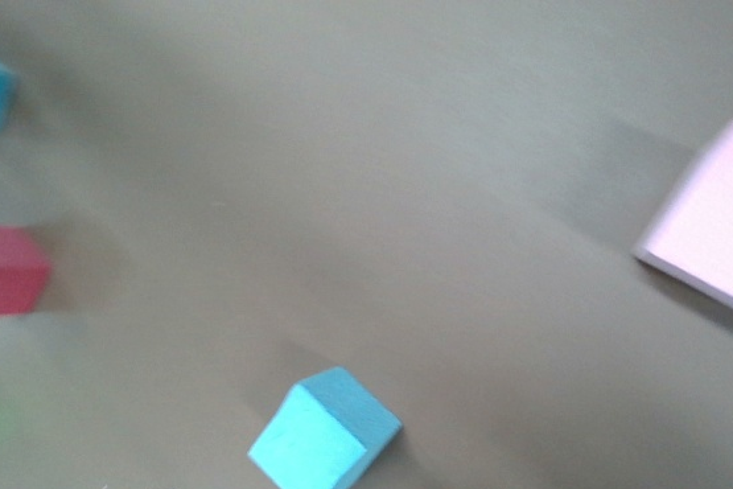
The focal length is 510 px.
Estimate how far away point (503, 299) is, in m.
0.312
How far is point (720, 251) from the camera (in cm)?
21.7
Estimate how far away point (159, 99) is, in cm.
40.6
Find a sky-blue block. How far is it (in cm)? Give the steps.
Location: (330, 426)
Edge pixels: (276, 484), (366, 389)
Size in pixels = sqrt((366 - 276)^2 + (484 - 389)^2) = 131 px
Real size ≈ 8.4 cm
Depth = focal length * real size / size in pixels = 510 * 8.4 / 131 = 32.7 cm
